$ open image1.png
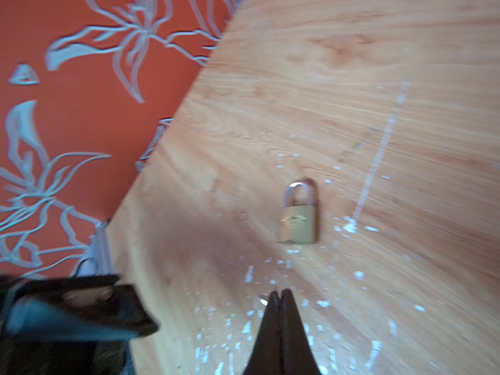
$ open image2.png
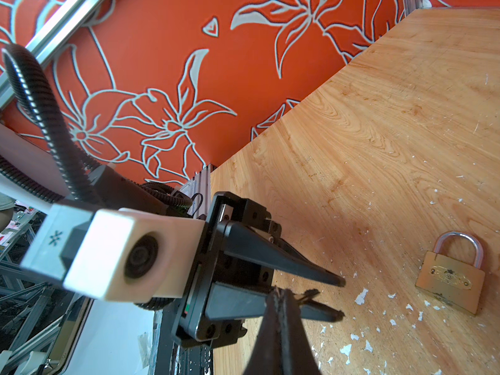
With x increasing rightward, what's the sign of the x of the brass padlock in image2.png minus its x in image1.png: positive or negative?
Positive

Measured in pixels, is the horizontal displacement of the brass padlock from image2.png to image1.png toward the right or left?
Left

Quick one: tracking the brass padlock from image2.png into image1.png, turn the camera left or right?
Left

